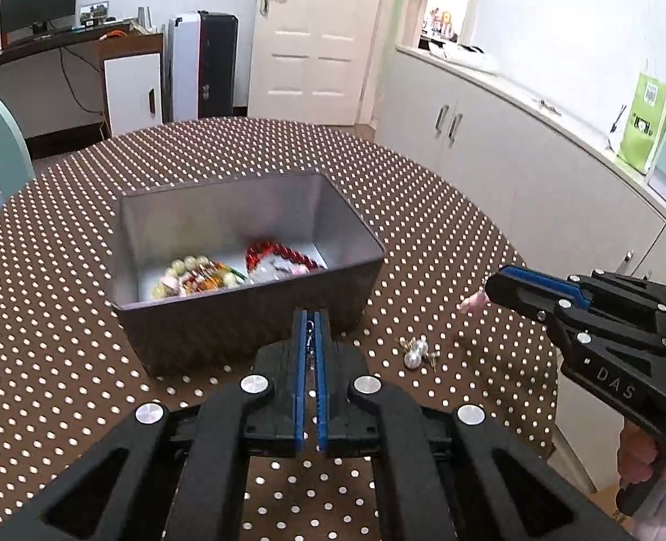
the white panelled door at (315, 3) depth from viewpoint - 1.589 m
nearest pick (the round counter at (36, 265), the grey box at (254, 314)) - the grey box
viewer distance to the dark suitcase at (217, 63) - 1.360 m
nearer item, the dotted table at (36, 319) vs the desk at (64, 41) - the dotted table
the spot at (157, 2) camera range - 1.252 m
